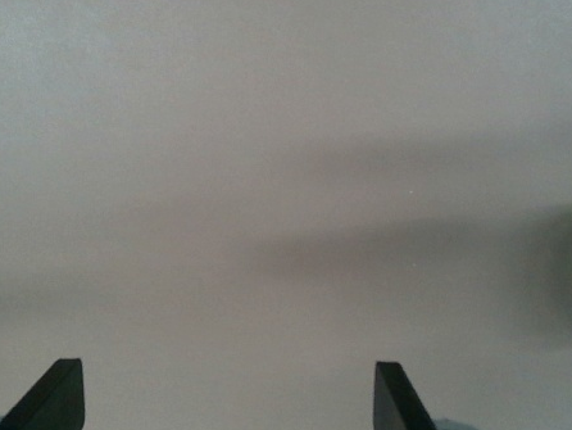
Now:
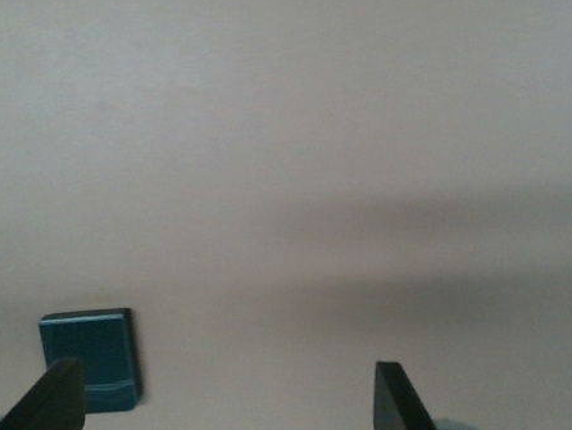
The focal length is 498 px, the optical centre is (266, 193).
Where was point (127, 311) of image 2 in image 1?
out of view
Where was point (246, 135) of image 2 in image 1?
out of view
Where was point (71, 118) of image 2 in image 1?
out of view
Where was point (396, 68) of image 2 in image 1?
[120, 83]
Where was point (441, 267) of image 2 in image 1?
[178, 253]
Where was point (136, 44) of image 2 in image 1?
out of view
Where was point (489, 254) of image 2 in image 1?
[216, 240]
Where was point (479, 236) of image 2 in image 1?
[206, 226]
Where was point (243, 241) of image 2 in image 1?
[4, 238]
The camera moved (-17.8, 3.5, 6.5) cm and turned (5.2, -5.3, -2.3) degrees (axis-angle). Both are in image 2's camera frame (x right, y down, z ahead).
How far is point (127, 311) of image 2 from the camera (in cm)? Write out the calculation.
Same point in image 1: out of view, so can't triangulate
Depth ≈ 40.6 cm
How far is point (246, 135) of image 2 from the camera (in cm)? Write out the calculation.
Same point in image 1: out of view, so can't triangulate
Depth ≈ 38.5 cm
